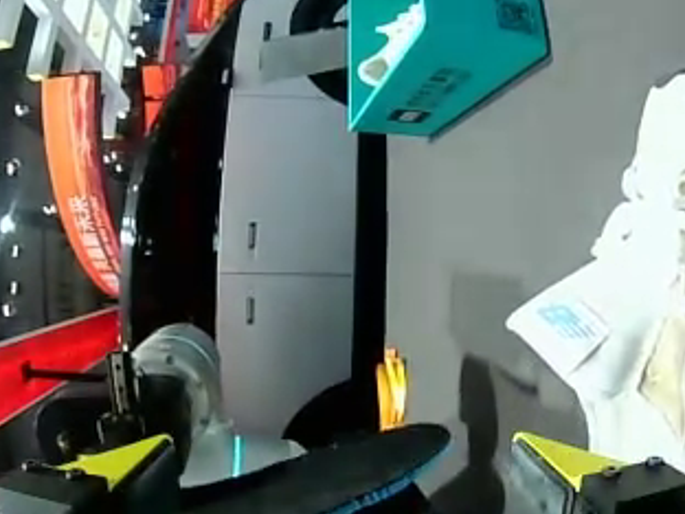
In this picture, how far from the camera is the spot at (x=266, y=60) in meters? Answer in JSON.
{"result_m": 0.848}

Between the spot at (x=69, y=497) and the spot at (x=567, y=350), what's closest to the camera? Answer in JSON.
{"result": "spot at (x=69, y=497)"}

i need the depth for the spot at (x=128, y=23)
Report lengths in meters. Answer in JSON.
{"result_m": 6.473}

